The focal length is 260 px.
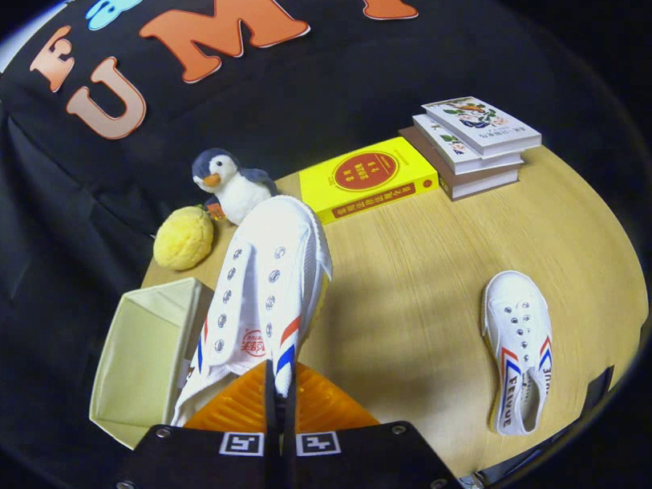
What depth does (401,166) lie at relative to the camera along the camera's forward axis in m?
0.491

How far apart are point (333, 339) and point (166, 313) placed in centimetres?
27.2

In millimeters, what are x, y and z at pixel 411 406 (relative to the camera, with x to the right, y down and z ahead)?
(107, 205, 235)

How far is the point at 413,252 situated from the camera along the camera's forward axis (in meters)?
0.395

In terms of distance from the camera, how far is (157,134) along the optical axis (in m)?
0.625

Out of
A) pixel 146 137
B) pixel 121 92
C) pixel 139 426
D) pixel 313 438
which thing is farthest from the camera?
pixel 146 137

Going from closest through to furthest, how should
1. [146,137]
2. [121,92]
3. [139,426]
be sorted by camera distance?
[139,426] < [121,92] < [146,137]

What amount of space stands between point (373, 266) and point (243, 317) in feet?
0.961

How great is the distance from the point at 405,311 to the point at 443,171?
0.296 metres

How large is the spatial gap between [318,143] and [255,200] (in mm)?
314

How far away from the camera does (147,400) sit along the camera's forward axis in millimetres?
278

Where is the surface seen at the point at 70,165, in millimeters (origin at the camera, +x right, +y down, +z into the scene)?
(-957, -383, 610)

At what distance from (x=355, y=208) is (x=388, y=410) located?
384 mm

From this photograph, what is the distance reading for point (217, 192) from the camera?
20.56 inches

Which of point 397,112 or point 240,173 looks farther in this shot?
point 397,112

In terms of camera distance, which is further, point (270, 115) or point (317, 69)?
point (270, 115)

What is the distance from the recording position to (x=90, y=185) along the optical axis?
697 millimetres

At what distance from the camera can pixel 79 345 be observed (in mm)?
578

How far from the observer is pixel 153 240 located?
95.8 centimetres

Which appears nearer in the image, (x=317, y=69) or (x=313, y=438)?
(x=313, y=438)

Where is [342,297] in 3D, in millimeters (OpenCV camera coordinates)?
(27, 90, 385)

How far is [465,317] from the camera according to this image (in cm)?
29.2

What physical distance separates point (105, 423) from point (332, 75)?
939 mm
